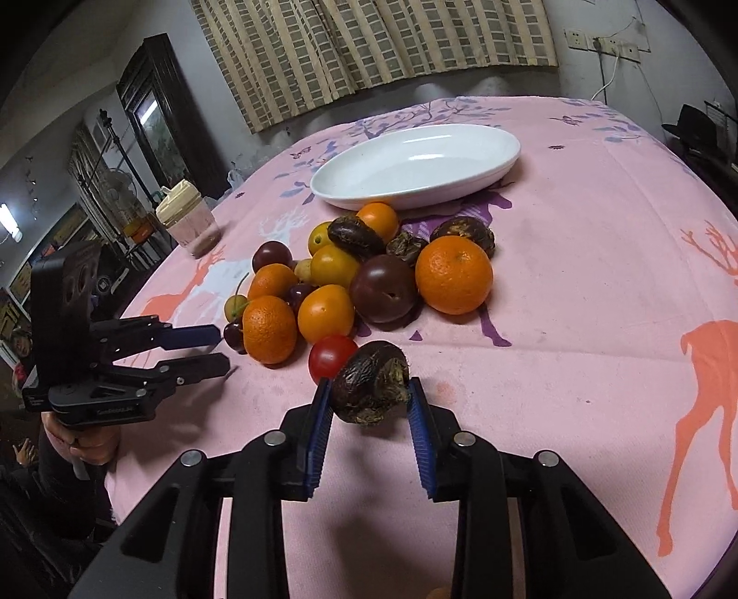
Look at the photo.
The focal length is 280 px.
Prompt: Does the camera see the spot at 465,168 at a greater distance than the spot at 228,319? Yes or no?
Response: yes

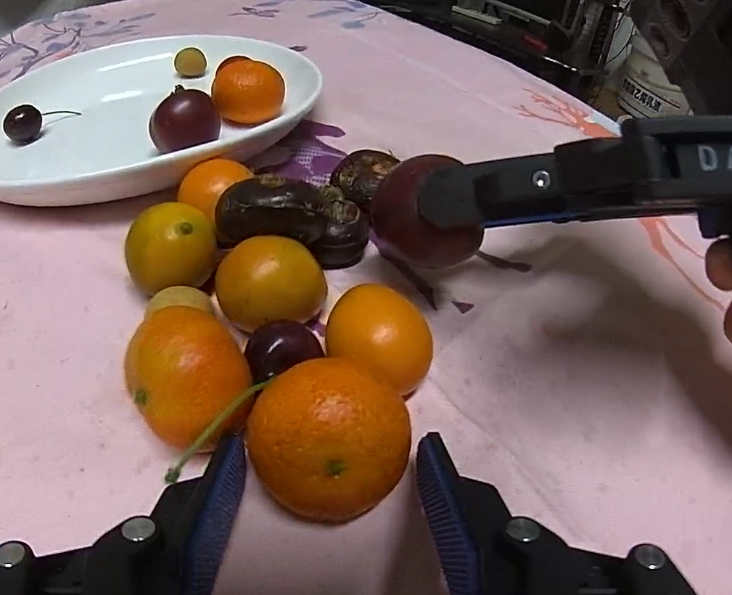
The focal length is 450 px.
Prompt: Does the camera see the spot at 635,110 at a greater distance than the spot at 54,194? Yes or no?
Response: yes

